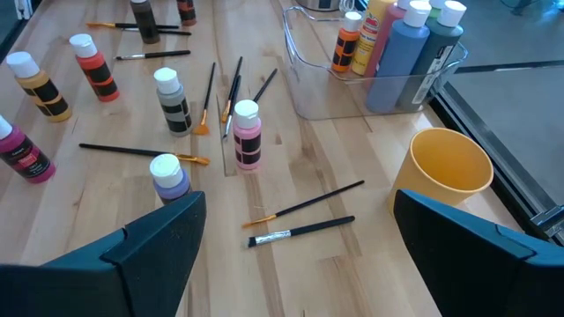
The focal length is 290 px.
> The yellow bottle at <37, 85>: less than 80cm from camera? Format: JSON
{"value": true}
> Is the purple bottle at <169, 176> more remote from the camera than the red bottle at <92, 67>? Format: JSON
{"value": false}
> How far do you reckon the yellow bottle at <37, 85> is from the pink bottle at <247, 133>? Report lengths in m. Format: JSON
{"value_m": 0.29}
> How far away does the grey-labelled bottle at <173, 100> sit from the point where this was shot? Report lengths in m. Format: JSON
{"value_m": 0.37}
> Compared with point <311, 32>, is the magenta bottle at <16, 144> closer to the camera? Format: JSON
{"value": true}
